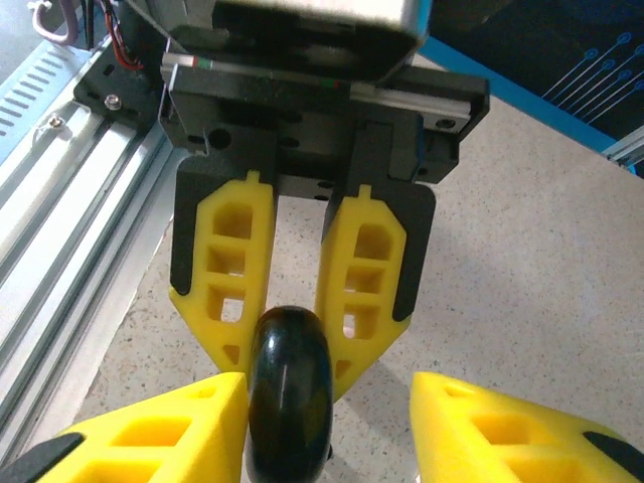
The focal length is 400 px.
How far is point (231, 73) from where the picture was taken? 0.11 meters.
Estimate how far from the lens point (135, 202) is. 0.34 meters.
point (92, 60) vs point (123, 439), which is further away Point (92, 60).
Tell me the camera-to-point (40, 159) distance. 0.32 meters.
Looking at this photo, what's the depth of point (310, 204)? 0.41 meters.
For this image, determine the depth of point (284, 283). 0.36 meters.
